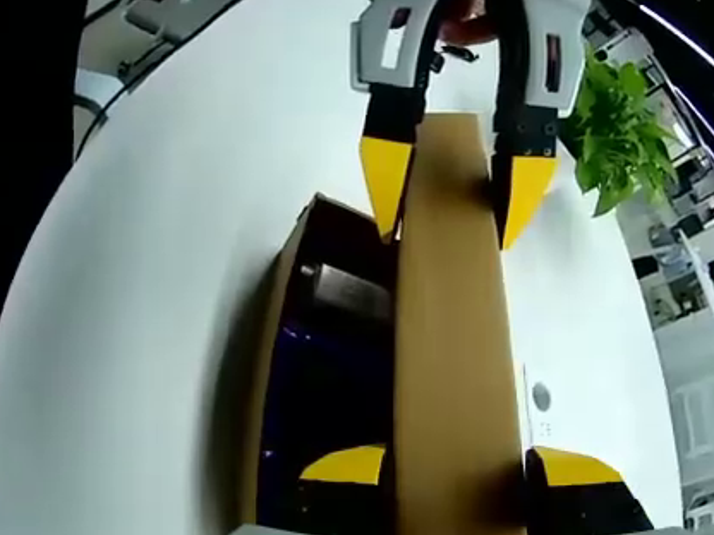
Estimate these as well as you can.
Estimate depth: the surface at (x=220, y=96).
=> 38.9 centimeters
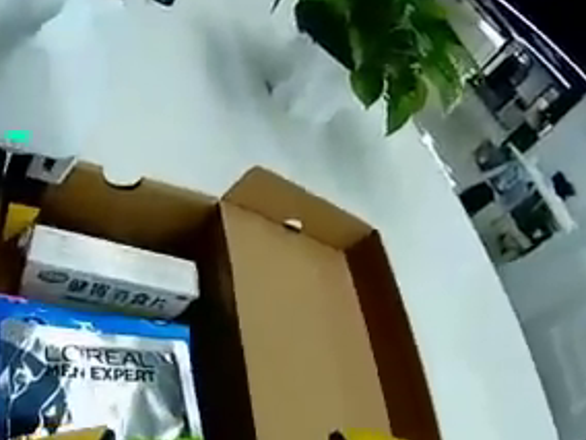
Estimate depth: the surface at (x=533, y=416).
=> 65.8 centimeters
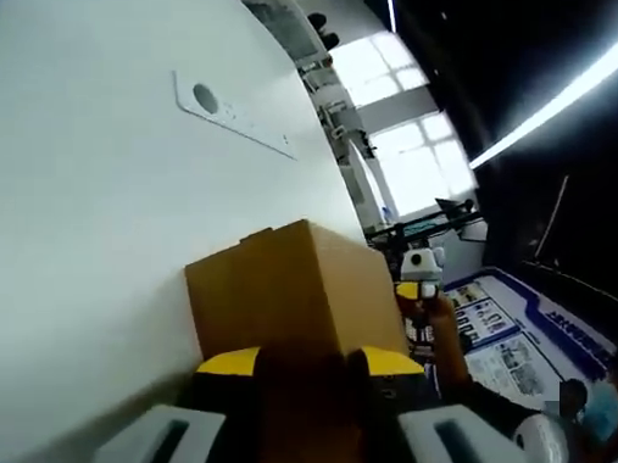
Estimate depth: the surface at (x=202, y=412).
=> 5.9 centimeters
